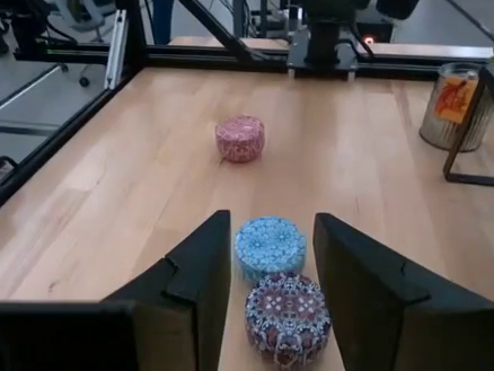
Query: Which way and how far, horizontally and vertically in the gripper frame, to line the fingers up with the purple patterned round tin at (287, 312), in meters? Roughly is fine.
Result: Right by 0.02 m; down by 0.13 m
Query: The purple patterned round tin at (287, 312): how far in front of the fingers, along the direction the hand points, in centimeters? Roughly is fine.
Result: About 11 cm
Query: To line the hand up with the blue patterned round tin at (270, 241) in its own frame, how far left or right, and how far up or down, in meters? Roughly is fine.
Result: Right by 0.01 m; down by 0.11 m
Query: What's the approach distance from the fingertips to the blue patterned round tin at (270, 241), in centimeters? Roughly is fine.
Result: About 17 cm
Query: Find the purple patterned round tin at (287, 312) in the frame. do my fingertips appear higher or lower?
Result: Higher
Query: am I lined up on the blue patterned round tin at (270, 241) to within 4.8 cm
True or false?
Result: False
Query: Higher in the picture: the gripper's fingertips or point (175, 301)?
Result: The gripper's fingertips
